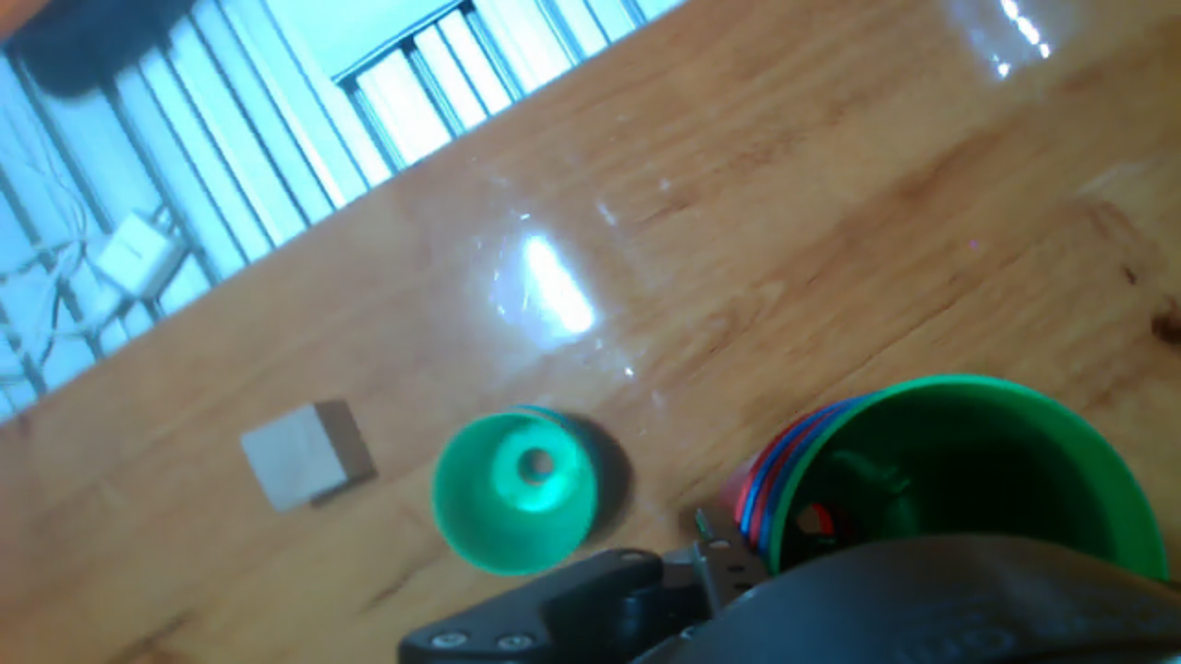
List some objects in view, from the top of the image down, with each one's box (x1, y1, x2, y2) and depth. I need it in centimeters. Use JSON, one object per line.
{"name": "white power adapter", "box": [94, 214, 185, 299], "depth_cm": 51.8}
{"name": "wooden block", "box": [242, 400, 375, 511], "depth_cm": 48.2}

